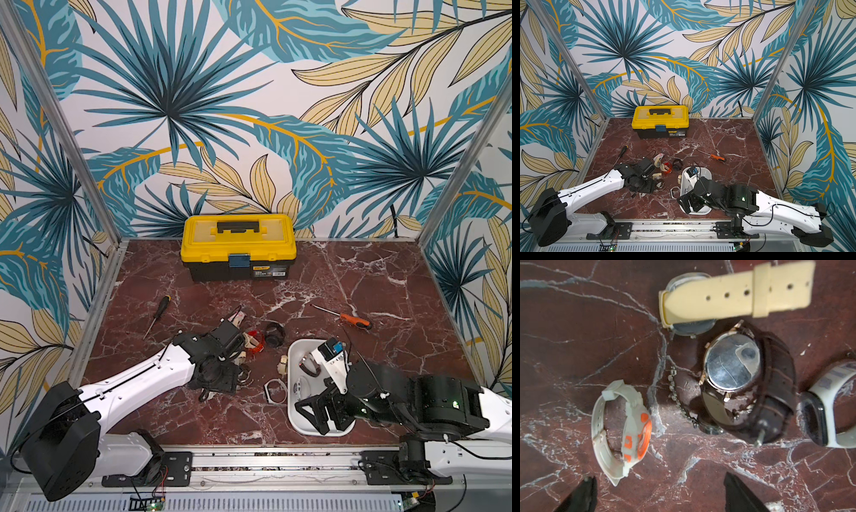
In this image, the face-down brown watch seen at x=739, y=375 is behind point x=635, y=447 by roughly 2.4 centimetres.
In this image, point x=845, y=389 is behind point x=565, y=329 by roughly 6.2 centimetres.
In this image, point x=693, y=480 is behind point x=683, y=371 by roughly 3.4 centimetres.
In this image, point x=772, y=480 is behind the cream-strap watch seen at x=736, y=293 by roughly 11.6 centimetres.
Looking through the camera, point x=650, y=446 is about 15.1 centimetres away.
